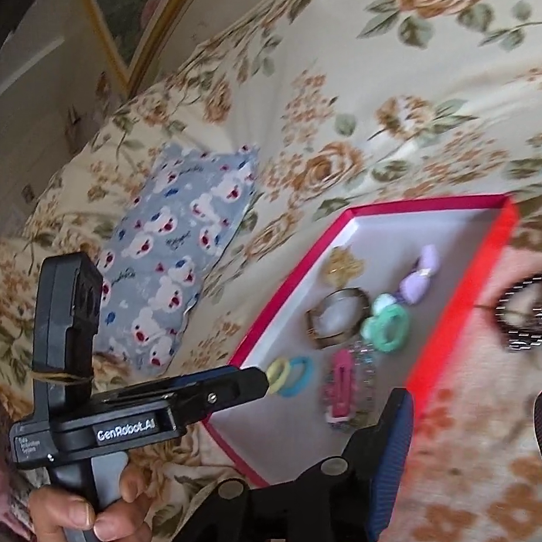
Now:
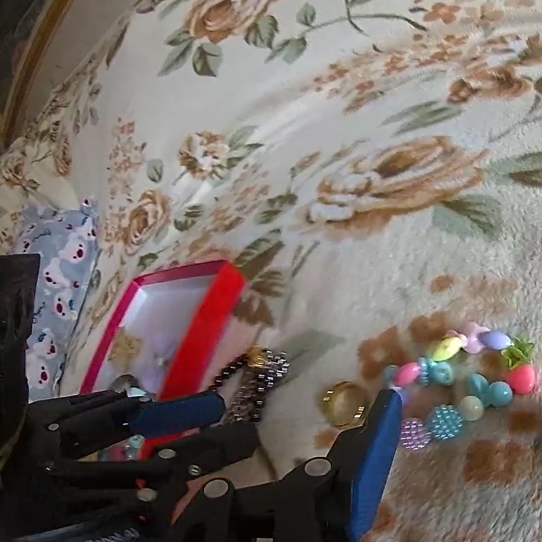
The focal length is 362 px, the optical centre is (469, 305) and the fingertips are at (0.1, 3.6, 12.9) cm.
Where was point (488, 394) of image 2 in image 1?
out of view
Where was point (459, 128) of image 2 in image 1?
out of view
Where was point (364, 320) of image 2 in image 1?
out of view
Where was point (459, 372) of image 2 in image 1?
out of view
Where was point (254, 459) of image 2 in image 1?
out of view
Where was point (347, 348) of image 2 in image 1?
out of view
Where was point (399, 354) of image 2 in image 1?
out of view
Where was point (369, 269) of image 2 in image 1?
out of view
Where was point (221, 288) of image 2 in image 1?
[504, 219]
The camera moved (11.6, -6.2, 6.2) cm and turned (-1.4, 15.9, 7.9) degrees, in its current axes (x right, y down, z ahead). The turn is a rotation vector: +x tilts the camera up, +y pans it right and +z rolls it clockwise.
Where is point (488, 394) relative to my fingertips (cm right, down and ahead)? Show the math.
Match in image 1: out of view, so can't triangulate
Estimated depth ≈ 12.9 cm
Right of the camera = (x - centre x) * depth / focal length = (488 - 469) * 12.9 / 362 = 0.7 cm
Down from the camera = (y - centre y) * depth / focal length = (394 - 305) * 12.9 / 362 = 3.2 cm
Offset = (right, down, depth) - fingertips = (0.7, 3.2, 12.9) - (0.1, 3.6, 12.9) = (0.6, -0.4, 0.0) cm
If I closed now, would that point be between the fingertips? yes
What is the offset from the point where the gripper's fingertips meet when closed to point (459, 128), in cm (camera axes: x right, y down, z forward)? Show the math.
Match in image 1: out of view, so can't triangulate
Estimated depth ≈ 26.0 cm
Right of the camera ≈ -0.8 cm
Down from the camera ≈ -13.9 cm
Offset = (right, down, depth) - fingertips = (-0.8, -13.9, 26.0) - (0.1, 3.6, 12.9) = (-0.9, -17.5, 13.1) cm
If I closed now, would that point be between the fingertips? no
